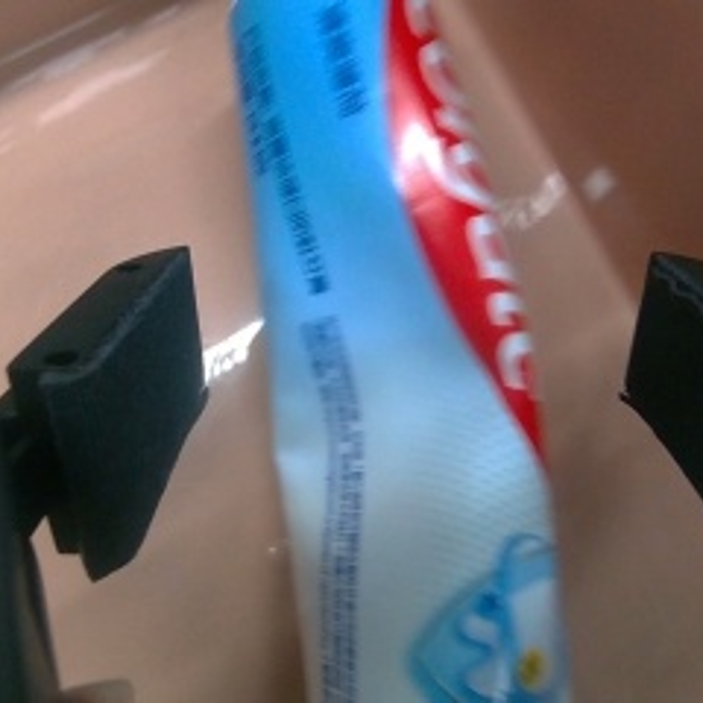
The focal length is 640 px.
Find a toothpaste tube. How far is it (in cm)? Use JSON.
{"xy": [399, 440], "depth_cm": 10.0}
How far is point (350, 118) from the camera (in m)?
0.099
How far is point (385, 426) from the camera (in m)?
0.101
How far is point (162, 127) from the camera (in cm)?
13.7
